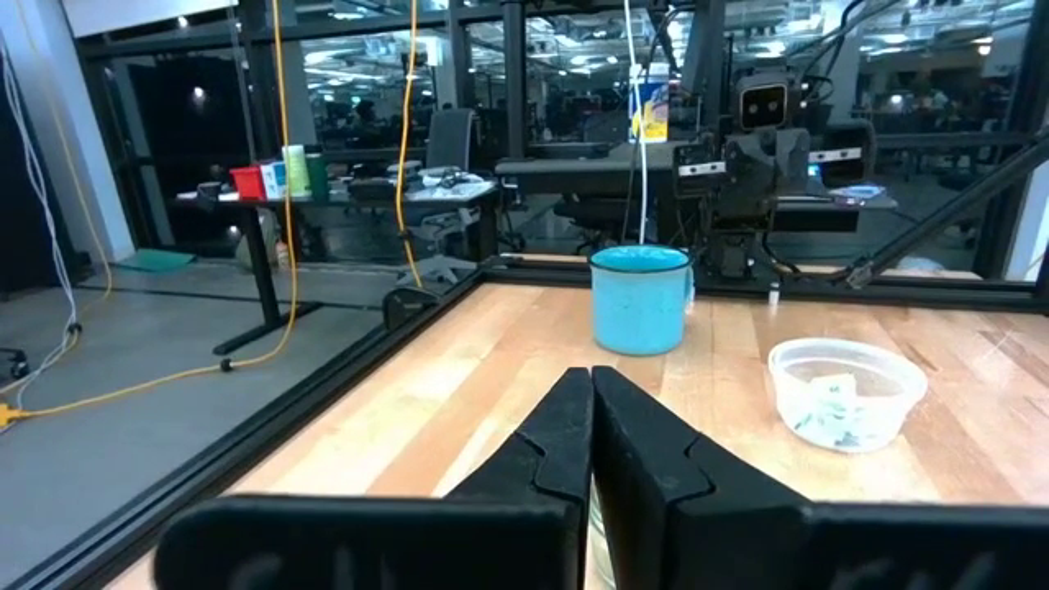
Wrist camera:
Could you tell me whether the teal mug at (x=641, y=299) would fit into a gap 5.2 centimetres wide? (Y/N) N
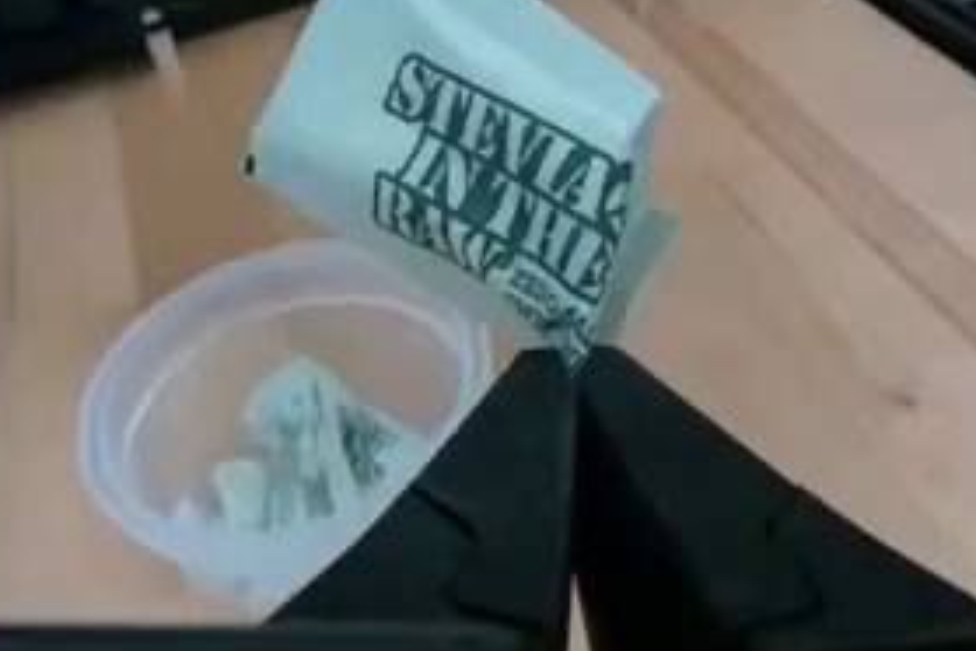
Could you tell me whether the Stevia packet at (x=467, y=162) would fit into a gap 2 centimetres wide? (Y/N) N
